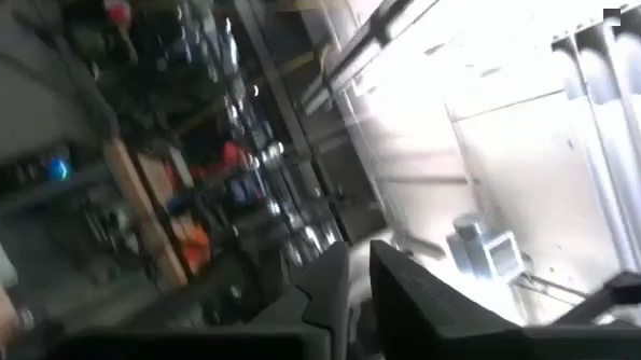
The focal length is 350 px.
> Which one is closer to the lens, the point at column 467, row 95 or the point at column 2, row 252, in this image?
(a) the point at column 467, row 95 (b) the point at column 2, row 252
b
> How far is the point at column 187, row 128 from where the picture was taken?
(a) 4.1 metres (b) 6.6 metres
a
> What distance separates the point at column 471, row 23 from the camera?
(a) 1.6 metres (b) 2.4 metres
b
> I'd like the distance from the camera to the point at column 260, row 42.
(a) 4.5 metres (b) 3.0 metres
a
